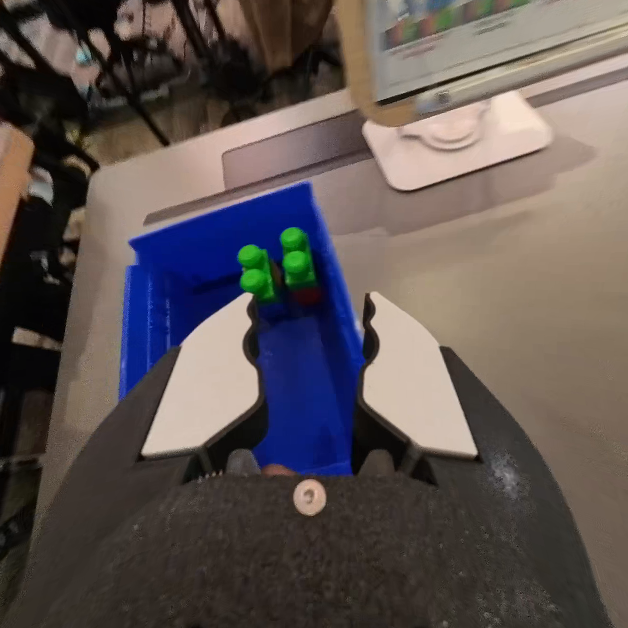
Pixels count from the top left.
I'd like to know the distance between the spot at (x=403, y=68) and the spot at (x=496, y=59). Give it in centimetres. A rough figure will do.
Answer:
9
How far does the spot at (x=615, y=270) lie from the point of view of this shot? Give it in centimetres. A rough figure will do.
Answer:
29
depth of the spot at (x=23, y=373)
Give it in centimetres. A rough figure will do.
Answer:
43
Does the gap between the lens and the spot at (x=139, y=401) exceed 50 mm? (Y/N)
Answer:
Y
